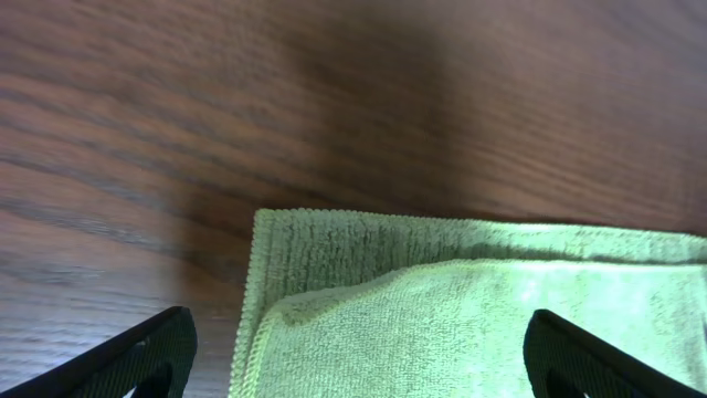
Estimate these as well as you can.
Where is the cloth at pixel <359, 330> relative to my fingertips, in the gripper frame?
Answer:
0.2 cm to the right, 4.4 cm down, 4.2 cm forward
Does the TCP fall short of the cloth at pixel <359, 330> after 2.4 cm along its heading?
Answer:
yes
